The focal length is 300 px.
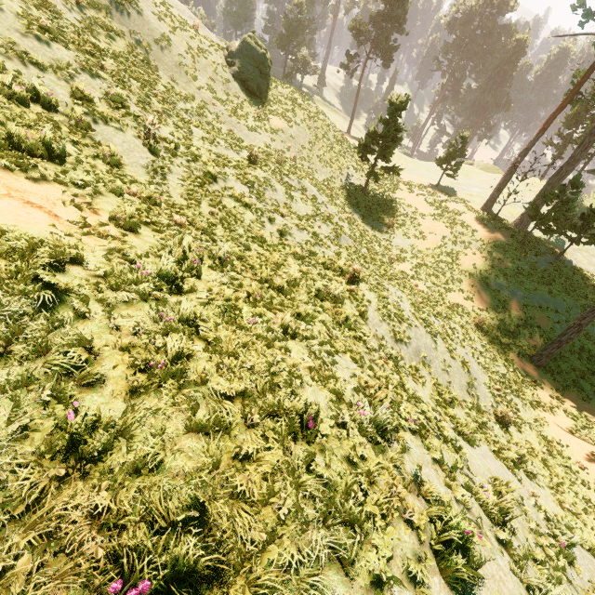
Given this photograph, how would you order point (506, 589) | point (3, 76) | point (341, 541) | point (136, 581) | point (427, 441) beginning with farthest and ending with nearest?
point (3, 76) → point (427, 441) → point (506, 589) → point (341, 541) → point (136, 581)

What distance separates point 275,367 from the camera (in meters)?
3.63

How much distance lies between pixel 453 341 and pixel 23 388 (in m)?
16.1

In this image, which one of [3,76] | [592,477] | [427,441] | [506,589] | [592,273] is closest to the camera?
[506,589]

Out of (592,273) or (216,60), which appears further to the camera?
(592,273)

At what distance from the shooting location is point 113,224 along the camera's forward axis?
18.5 feet

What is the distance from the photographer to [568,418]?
1544 centimetres

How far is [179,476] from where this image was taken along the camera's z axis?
2.31 meters

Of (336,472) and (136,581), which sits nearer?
(136,581)

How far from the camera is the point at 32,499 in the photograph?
1859 mm

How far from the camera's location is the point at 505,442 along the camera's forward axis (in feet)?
38.5

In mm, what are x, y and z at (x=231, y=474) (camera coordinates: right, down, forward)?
(-531, 1415, 2377)

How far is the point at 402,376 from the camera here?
8.74 meters

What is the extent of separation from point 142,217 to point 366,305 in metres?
7.57

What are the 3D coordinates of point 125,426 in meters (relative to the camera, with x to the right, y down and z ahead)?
(-1.37, 1.03, 2.38)

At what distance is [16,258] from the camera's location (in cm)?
304

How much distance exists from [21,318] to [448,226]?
30.2 m

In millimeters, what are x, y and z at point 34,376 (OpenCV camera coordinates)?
(-2081, 623, 2357)

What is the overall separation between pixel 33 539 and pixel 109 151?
9236 mm

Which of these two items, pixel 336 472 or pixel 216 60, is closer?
pixel 336 472

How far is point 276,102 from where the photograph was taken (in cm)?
2716

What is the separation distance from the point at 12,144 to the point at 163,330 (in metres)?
5.37

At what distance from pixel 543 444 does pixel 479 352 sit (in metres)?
5.03
